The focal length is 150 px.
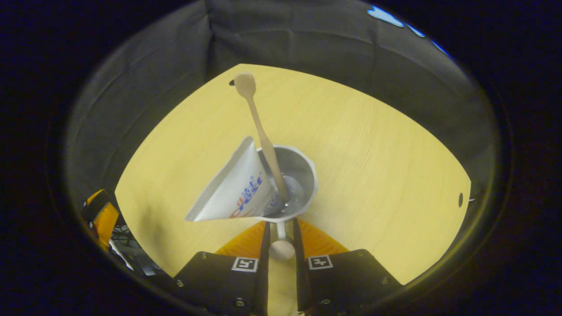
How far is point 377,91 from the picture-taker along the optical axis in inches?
13.94

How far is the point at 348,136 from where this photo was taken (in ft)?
0.961

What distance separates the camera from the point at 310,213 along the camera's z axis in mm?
230

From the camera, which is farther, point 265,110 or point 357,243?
point 265,110

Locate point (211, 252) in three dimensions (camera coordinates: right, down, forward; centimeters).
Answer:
(-13.9, 21.3, 20.1)

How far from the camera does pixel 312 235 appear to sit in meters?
0.103

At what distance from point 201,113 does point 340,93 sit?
0.419 metres

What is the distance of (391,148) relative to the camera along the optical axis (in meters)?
0.270

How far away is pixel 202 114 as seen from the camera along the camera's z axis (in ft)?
1.197

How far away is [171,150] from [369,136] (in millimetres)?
518

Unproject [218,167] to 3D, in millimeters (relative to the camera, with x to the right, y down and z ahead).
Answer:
(-134, 23, 284)

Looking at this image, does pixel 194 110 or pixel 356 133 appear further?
pixel 194 110

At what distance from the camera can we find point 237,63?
580 millimetres

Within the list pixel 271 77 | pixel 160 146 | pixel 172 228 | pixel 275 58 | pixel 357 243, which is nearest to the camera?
pixel 357 243

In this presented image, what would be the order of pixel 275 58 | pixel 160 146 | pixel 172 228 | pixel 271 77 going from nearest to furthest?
pixel 172 228
pixel 160 146
pixel 271 77
pixel 275 58

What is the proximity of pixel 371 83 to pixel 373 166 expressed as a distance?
332 millimetres

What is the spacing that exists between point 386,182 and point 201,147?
0.429 m

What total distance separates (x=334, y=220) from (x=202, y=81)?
1011 mm

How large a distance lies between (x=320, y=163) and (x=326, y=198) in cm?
7.6

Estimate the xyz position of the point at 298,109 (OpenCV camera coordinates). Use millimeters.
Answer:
(44, -135, 335)

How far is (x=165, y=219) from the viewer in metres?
0.233

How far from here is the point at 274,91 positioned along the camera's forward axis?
37.8cm

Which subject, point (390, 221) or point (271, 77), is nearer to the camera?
point (390, 221)
